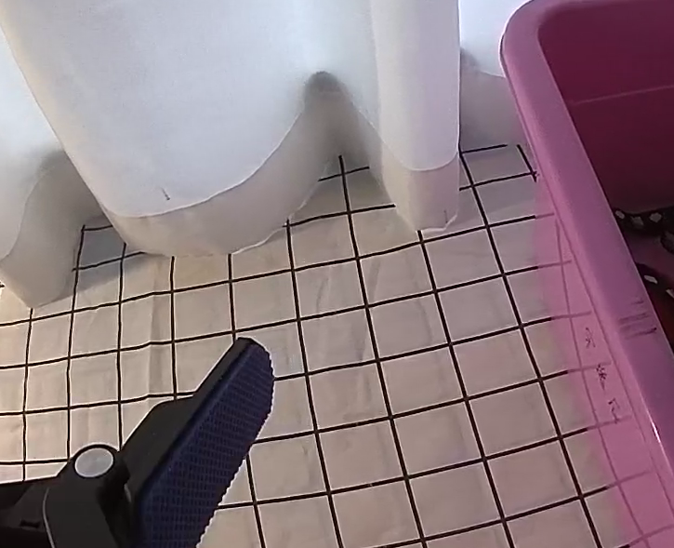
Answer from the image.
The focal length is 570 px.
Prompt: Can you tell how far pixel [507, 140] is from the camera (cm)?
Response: 41.7 centimetres

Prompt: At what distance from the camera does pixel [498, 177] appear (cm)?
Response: 40.7 centimetres

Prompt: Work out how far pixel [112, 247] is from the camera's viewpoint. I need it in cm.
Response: 44.4 centimetres

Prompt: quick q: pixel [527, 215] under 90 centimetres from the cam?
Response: yes

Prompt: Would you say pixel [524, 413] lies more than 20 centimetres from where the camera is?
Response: yes

